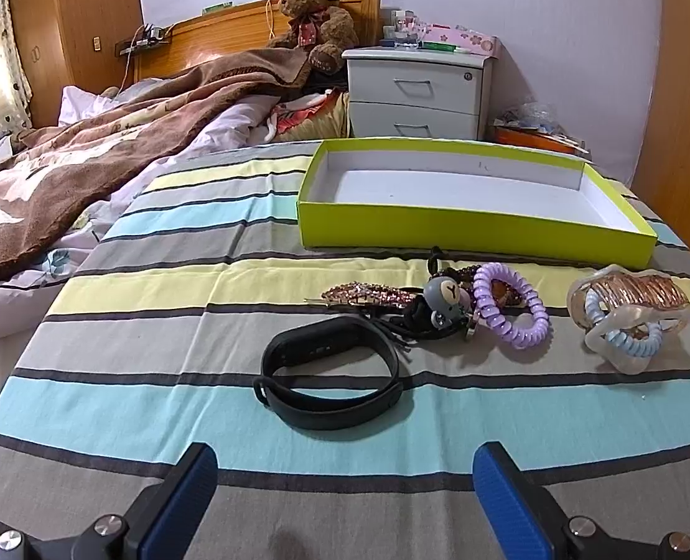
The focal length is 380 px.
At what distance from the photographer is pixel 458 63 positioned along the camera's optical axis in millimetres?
884

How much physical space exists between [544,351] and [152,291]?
0.806 ft

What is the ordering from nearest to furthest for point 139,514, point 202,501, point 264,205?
point 139,514 < point 202,501 < point 264,205

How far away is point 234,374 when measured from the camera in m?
0.179

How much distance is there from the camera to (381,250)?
10.16 inches

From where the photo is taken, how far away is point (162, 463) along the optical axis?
14.0cm

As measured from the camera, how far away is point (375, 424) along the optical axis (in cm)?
15.5

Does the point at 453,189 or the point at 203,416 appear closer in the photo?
the point at 203,416

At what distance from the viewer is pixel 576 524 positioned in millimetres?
62

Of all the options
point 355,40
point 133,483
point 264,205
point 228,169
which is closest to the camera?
point 133,483

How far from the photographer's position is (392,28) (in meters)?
1.178

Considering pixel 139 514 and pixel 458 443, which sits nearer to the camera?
pixel 139 514

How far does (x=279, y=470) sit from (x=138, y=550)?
88 mm

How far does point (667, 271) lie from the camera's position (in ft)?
0.792

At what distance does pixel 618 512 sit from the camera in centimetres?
10.9

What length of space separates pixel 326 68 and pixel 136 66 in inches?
56.92

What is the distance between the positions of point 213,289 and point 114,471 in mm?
129

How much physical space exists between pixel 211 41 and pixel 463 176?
5.844 feet

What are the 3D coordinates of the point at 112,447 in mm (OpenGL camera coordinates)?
(-112, -75, -145)

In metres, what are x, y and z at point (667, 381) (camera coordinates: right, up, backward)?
(0.190, -0.049, -0.159)

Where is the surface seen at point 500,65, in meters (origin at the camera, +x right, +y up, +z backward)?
(0.569, 0.831, -1.192)

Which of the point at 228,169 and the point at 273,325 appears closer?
the point at 273,325

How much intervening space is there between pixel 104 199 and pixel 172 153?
180mm
